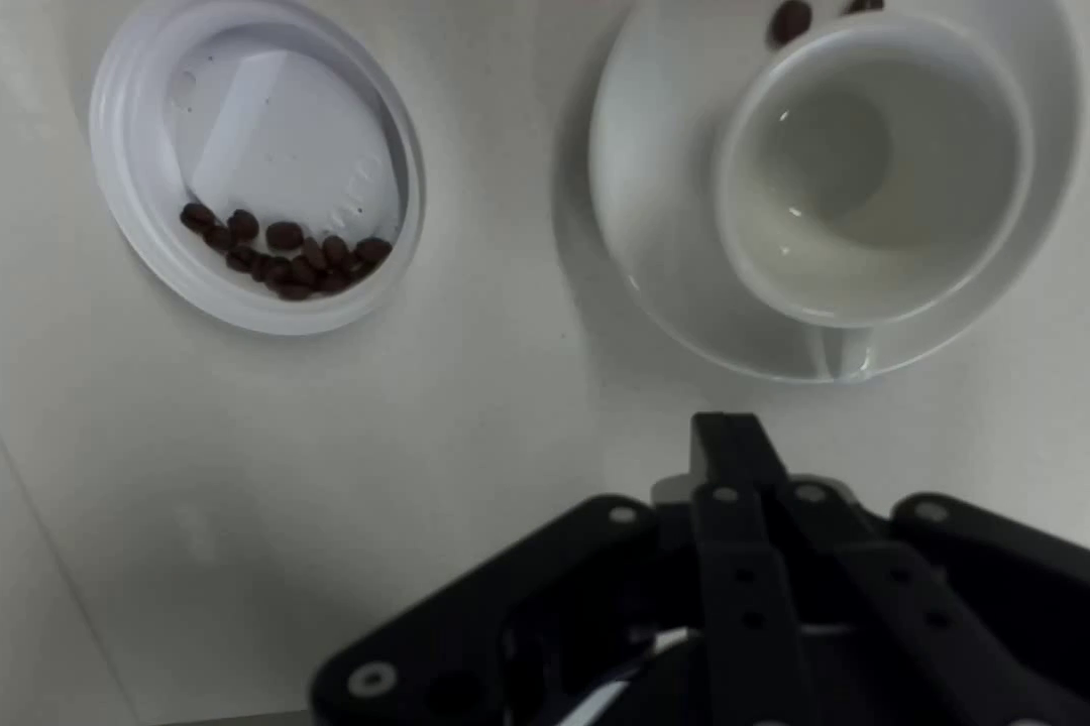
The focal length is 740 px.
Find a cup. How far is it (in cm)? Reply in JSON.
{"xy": [873, 182], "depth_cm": 19.2}
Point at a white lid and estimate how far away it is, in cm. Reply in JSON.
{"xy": [290, 130], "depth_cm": 21.2}
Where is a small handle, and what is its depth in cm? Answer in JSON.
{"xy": [846, 353], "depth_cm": 20.6}
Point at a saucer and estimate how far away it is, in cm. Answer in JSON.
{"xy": [653, 170], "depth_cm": 19.1}
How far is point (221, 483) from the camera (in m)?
0.266
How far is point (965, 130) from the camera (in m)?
0.165
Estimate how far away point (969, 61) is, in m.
0.154
